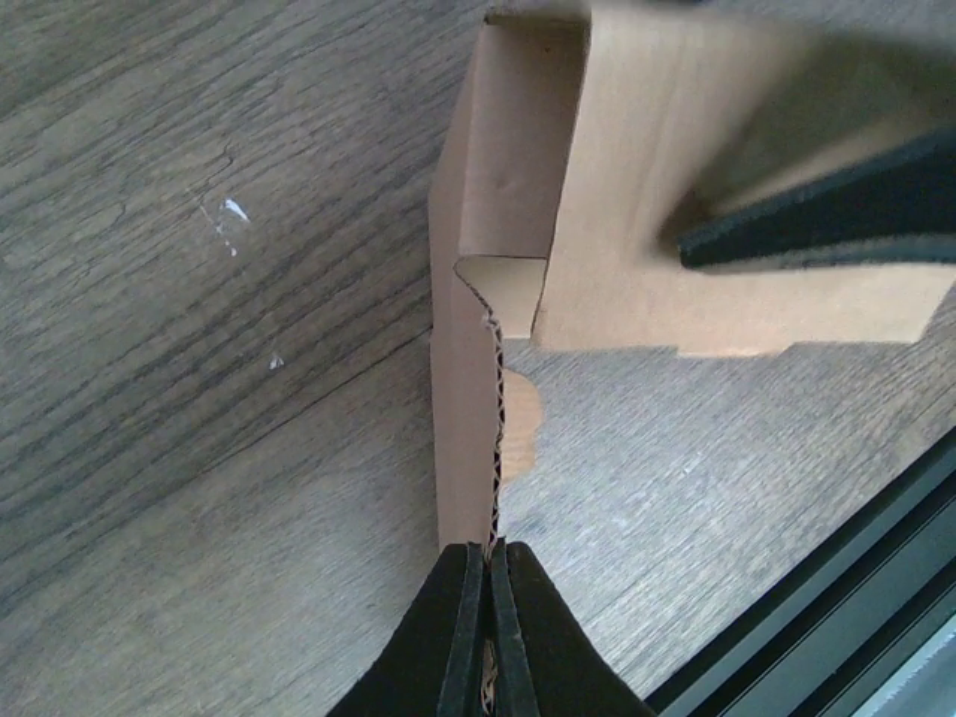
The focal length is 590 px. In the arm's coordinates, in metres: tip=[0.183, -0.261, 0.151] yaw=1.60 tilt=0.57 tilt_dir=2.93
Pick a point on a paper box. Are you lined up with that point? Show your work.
Paper box: at (613, 126)
Where the gripper would land: (434, 490)
Gap right in the image ≈ 0.019 m
Gap up in the image ≈ 0.070 m
Image right, in the arm's axes = (cos(yaw), sin(yaw)) = (cos(1.60), sin(1.60)) = (-0.029, 1.000)
Image up, in the arm's axes = (-sin(yaw), cos(yaw)) = (-1.000, -0.029)
Move = gap right * image right + gap up * image up = 0.019 * (-0.029, 1.000) + 0.070 * (-1.000, -0.029) = (-0.071, 0.017) m
Target = tip + move = (0.183, -0.261) + (-0.071, 0.017) = (0.112, -0.244) m
Length of the move = sqrt((-0.071)^2 + 0.017^2) = 0.073 m
Lined up (within 0.02 m)? 0.073 >= 0.02, so no
